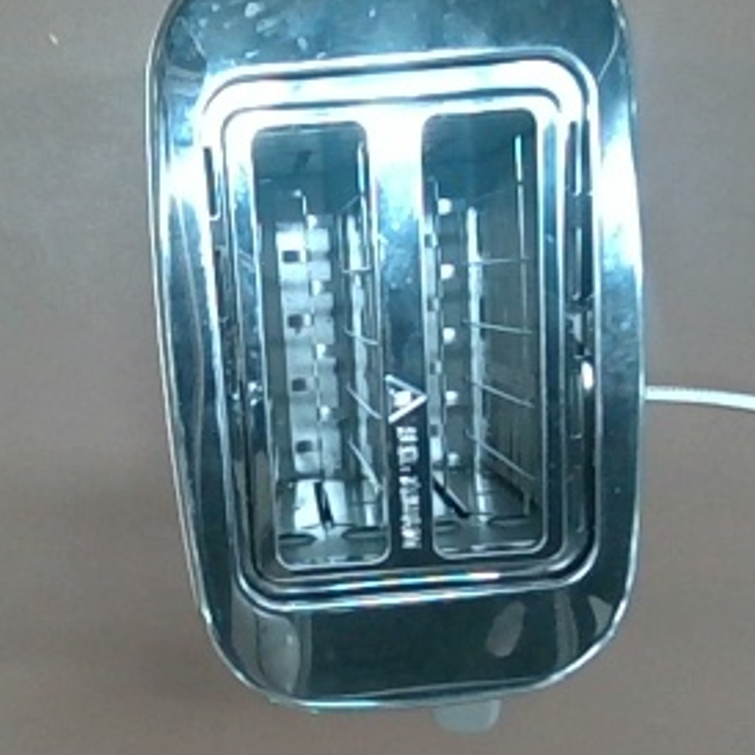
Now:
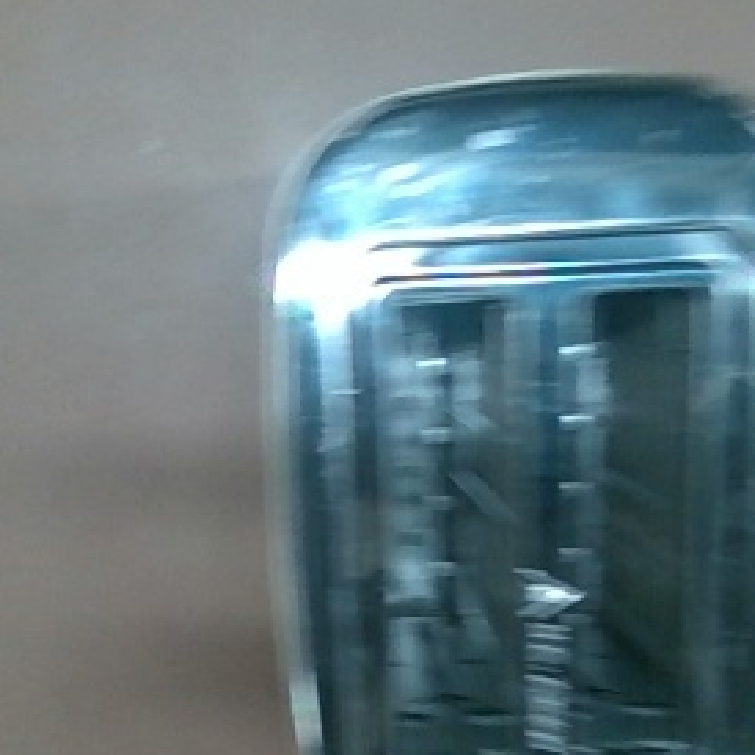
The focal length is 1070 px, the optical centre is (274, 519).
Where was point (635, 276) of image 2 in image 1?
[468, 104]
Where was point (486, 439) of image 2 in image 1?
[343, 261]
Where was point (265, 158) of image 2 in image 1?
hidden
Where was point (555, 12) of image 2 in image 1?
out of view
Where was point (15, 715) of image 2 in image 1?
out of view
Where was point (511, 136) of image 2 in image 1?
out of view
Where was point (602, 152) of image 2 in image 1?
out of view
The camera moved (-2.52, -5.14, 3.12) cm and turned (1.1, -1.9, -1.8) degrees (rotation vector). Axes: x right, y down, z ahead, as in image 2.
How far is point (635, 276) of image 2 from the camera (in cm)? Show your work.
Same point in image 1: (468, 104)
Lens distortion: small
With the camera's turn undone = (468, 104) rotated by (-1.1, 1.9, 1.8) degrees = (516, 132)
Parallax in y = 132 - 276 = -144 px
Pixels from centre = 132 - 519 = -387 px
Depth = (focal length * move down - pixels from centre * move ahead) / parallax = (1070 * (-5.14) - (-387) * 3.12) / (-144) = (-5499.8 - (-1207.44)) / (-144) = -4292.36 / (-144) = 29.8 cm
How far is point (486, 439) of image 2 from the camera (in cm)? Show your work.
Same point in image 1: (343, 261)
Lens distortion: small
With the camera's turn undone = (343, 261) rotated by (-1.1, 1.9, 1.8) degrees = (386, 285)
Parallax in y = 285 - 439 = -154 px
Pixels from centre = 285 - 519 = -234 px
Depth = (focal length * move down - pixels from centre * move ahead) / parallax = (1070 * (-5.14) - (-234) * 3.12) / (-154) = (-5499.8 - (-730.08)) / (-154) = -4769.72 / (-154) = 31.0 cm
